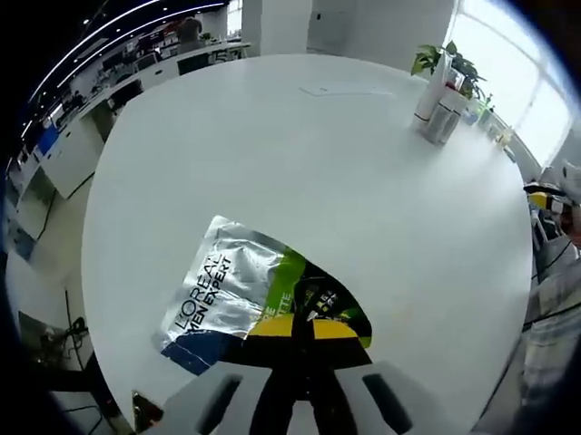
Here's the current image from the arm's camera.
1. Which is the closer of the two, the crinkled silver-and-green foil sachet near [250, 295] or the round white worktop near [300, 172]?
crinkled silver-and-green foil sachet
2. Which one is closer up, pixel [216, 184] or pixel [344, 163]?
pixel [216, 184]
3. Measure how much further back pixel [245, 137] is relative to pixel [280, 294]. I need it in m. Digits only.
0.102
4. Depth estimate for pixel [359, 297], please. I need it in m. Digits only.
0.136
